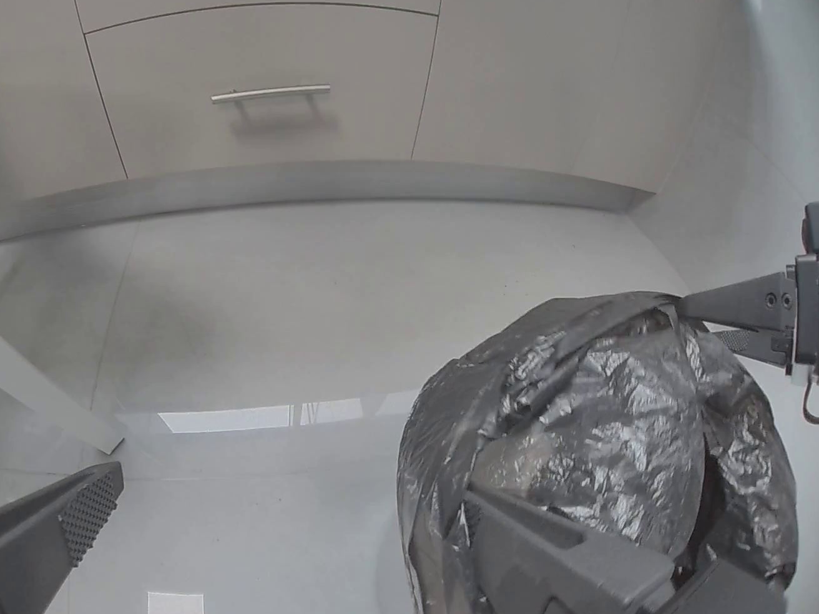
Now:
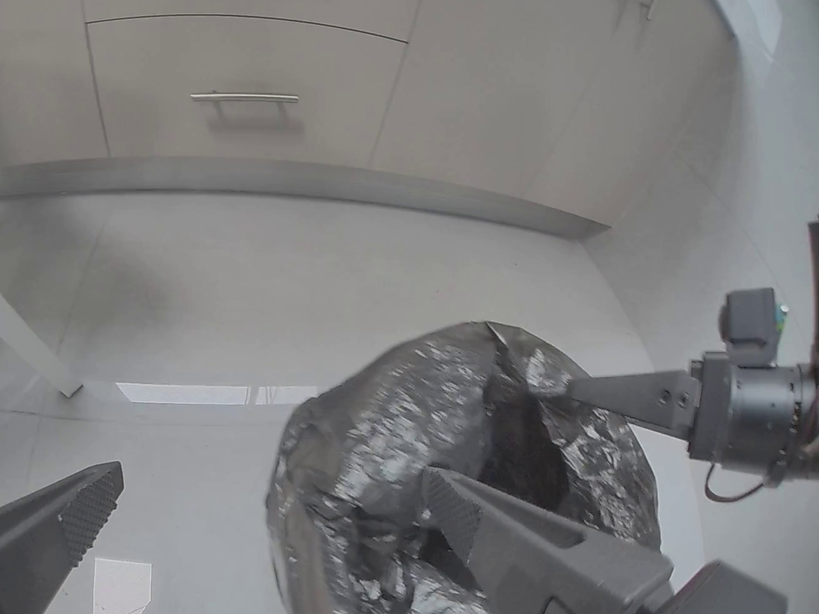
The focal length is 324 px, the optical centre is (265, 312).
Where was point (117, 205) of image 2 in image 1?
[141, 232]
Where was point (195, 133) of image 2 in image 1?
[219, 142]
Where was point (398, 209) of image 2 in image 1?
[442, 201]
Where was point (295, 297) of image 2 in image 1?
[354, 310]
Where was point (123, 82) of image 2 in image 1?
[133, 94]
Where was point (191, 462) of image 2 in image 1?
[261, 519]
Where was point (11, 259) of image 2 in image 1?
[33, 300]
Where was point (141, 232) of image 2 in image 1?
[171, 257]
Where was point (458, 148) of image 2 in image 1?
[501, 126]
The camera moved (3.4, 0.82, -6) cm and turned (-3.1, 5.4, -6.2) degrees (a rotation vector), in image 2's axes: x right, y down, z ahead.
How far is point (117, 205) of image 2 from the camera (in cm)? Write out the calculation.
In image 1: (141, 232)
Lens distortion: too large to triangulate
Depth ≈ 60.1 cm
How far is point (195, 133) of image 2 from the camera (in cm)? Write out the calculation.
In image 1: (219, 142)
Lens distortion: too large to triangulate
Depth ≈ 48.7 cm
